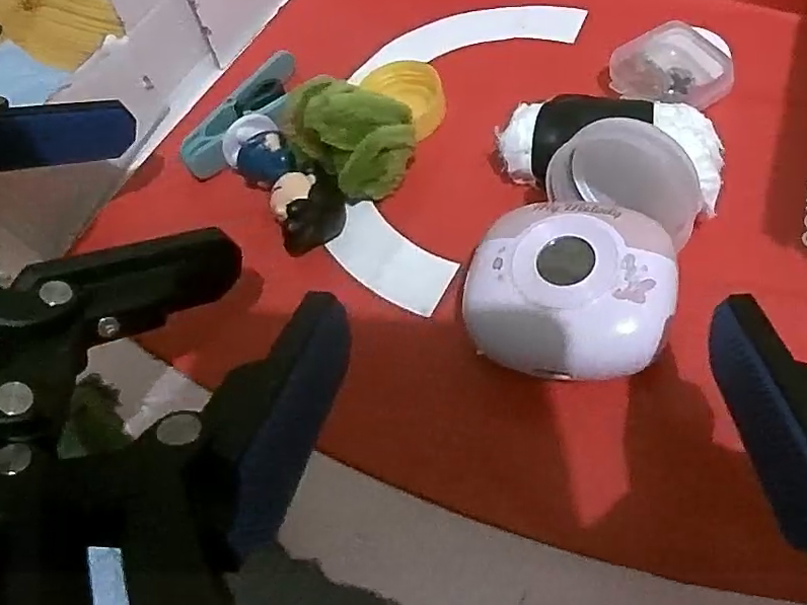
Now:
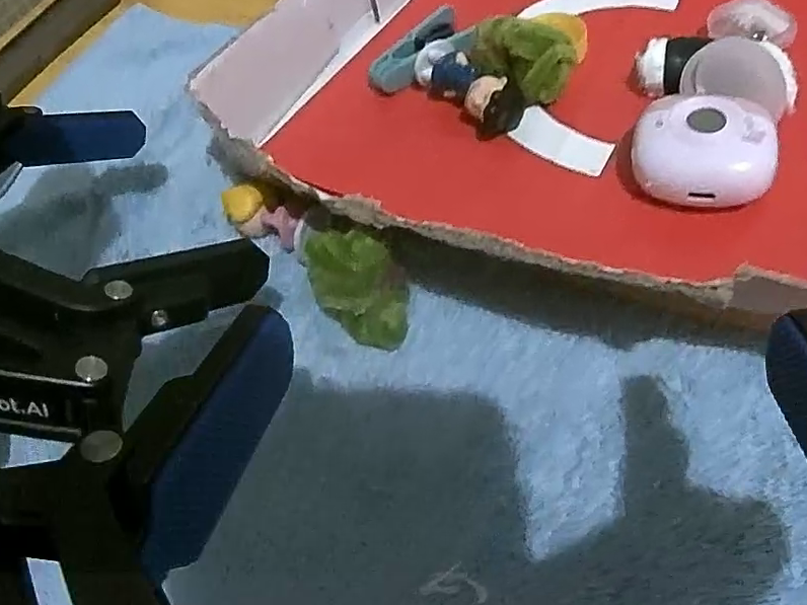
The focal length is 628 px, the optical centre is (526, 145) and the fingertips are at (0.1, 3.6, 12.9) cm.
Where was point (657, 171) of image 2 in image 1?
[491, 338]
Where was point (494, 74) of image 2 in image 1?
[302, 168]
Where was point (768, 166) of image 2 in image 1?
[654, 330]
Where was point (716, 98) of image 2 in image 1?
[589, 216]
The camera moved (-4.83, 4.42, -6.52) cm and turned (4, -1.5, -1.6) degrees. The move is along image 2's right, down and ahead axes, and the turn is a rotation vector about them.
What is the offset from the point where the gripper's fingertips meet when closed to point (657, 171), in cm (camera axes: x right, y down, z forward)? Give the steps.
Match in image 1: (491, 338)
Lens distortion: small
Corrected for the turn = (491, 338) rotated by (-4, 1.5, 1.6) degrees = (501, 386)
Disparity in y = 386 - 171 = 215 px
Pixels from centre = 386 - 145 = 241 px
Depth = (focal length * move down - pixels from centre * move ahead) / disparity = (628 * 4.42 - 241 * (-6.52)) / 215 = (2775.76 - (-1571.32)) / 215 = 4347.08 / 215 = 20.2 cm
Right of the camera = (x - centre x) * depth / focal length = (657 - 526) * 20.2 / 628 = 4.2 cm
Down from the camera = (y - centre y) * depth / focal length = (171 - 145) * 20.2 / 628 = 0.8 cm
From the fingertips = (right, down, depth) - fingertips = (4.2, 0.8, 20.2) - (0.1, 3.6, 12.9) = (4.1, -2.8, 7.3) cm
Between the fingers? no
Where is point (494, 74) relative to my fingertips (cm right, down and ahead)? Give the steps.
Match in image 1: (302, 168)
Lens distortion: small
Corrected for the turn = (302, 168) rotated by (-4, 1.5, 1.6) degrees = (318, 206)
Disparity in x = 318 - 494 = -176 px
Pixels from centre = 318 - 526 = -208 px
Depth = (focal length * move right - pixels from centre * move ahead) / disparity = (628 * (-4.83) - (-208) * (-6.52)) / (-176) = (-3033.24 - 1356.16) / (-176) = -4389.4 / (-176) = 24.9 cm
Right of the camera = (x - centre x) * depth / focal length = (494 - 526) * 24.9 / 628 = -1.3 cm
Down from the camera = (y - centre y) * depth / focal length = (74 - 145) * 24.9 / 628 = -2.8 cm
From the fingertips = (right, down, depth) - fingertips = (-1.3, -2.8, 24.9) - (0.1, 3.6, 12.9) = (-1.4, -6.4, 12.0) cm
Between the fingers? no
